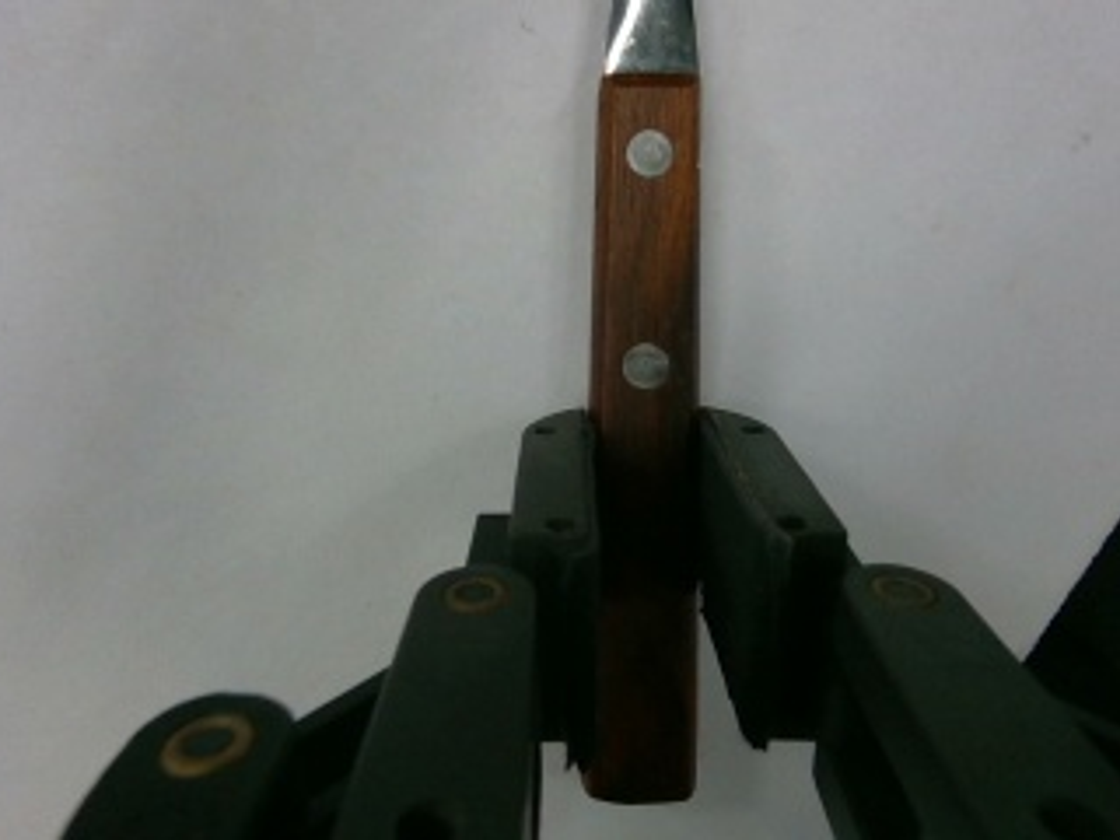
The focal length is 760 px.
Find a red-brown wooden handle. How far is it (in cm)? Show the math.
Pixel: (645, 285)
Edges: (599, 437), (687, 437)
Apparent size = 687 − 599 = 88 px
Actual size ≈ 1.0 cm
Distance = focal length × actual size / apparent size = 760 × 1.0 / 88 = 8.6 cm
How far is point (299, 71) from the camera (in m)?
0.104
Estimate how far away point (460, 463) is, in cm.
10.9
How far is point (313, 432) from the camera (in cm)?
10.9
